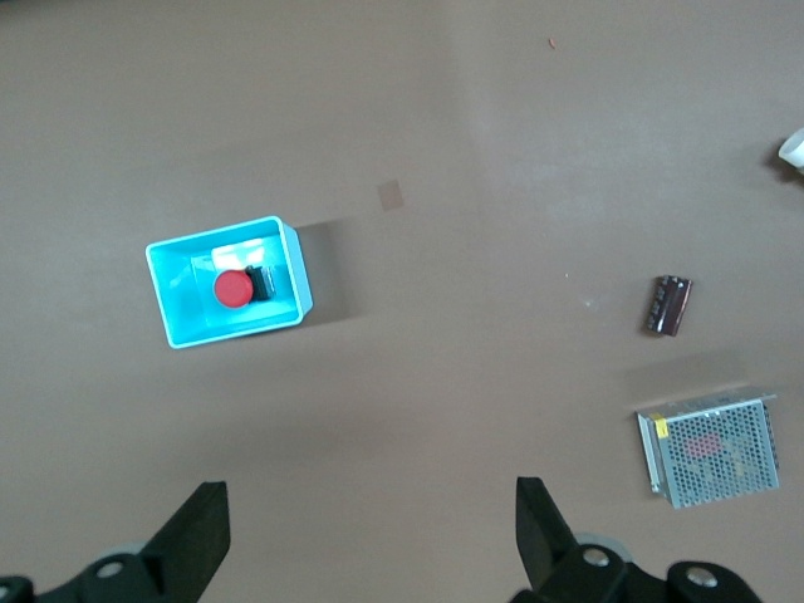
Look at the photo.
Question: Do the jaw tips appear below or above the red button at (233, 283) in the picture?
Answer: In the picture, the jaw tips are below the red button at (233, 283).

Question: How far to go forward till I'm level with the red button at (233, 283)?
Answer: 31.6 centimeters forward.

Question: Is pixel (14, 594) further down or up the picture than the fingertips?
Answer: In the picture, pixel (14, 594) appears further down.

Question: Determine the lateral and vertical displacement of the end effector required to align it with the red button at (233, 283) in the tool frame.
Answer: Move 15.9 centimeters left and 5.8 centimeters up.

